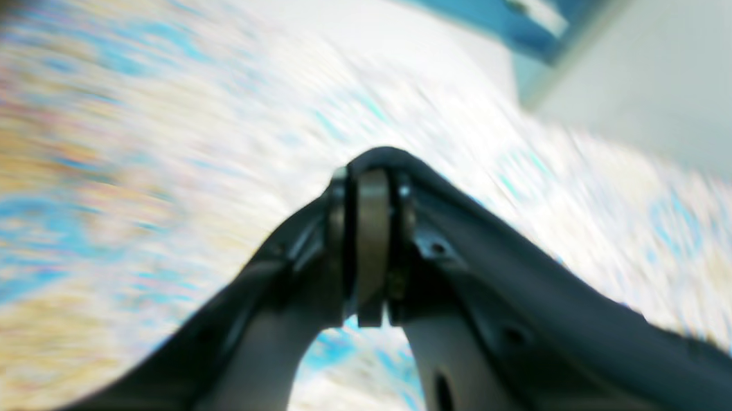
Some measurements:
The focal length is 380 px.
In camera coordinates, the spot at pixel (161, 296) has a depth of 0.321 meters.
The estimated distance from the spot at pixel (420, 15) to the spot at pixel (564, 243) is 0.438 meters.
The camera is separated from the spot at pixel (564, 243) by 0.459 meters.
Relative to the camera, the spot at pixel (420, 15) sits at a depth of 0.641 meters.
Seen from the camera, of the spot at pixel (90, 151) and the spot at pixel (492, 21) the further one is the spot at pixel (492, 21).
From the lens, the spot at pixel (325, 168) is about 0.431 meters away.
